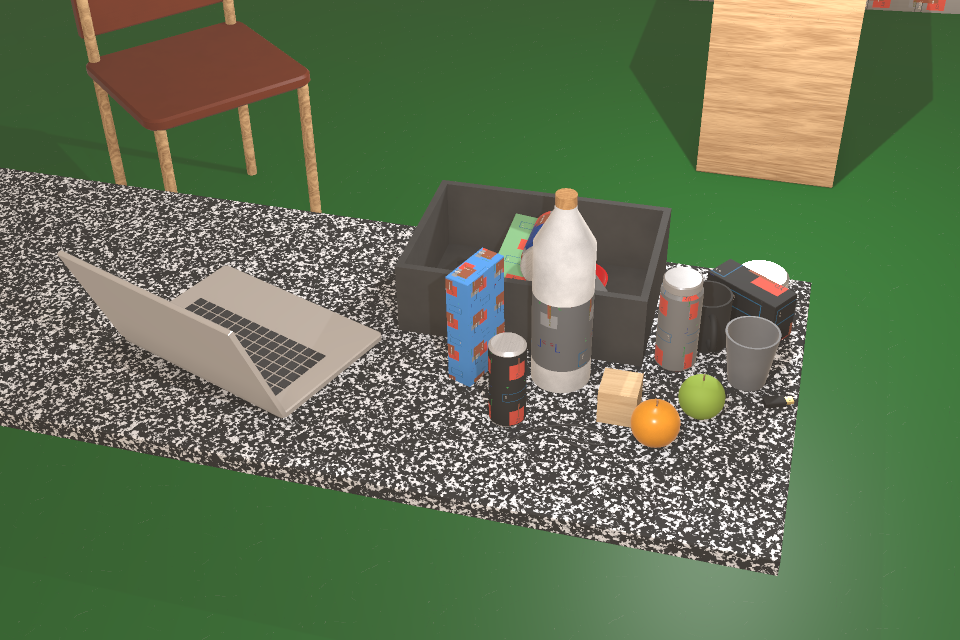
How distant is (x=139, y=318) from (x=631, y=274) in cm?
78.5

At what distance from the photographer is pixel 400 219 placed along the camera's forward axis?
337.8cm

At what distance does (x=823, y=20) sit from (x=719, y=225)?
1.924 ft

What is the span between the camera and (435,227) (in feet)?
6.626

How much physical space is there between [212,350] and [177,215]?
0.585m

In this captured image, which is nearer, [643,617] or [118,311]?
[118,311]

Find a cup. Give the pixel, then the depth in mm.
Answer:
[750, 351], 1751 mm

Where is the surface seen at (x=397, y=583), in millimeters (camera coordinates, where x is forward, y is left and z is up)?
(2357, 156, -499)

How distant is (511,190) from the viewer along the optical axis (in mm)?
2034

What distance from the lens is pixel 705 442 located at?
5.656ft

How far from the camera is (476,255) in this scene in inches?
69.75

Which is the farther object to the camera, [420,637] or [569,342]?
[420,637]

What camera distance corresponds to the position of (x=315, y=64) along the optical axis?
13.615 feet

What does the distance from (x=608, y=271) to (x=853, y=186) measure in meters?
1.685

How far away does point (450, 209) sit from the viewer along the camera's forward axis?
2082 mm

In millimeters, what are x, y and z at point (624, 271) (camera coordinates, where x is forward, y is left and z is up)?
(2050, -238, 80)

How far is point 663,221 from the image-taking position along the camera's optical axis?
1954 millimetres

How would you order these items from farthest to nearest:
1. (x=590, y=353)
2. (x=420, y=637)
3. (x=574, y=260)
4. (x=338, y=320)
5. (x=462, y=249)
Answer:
(x=420, y=637) > (x=462, y=249) > (x=338, y=320) > (x=590, y=353) > (x=574, y=260)
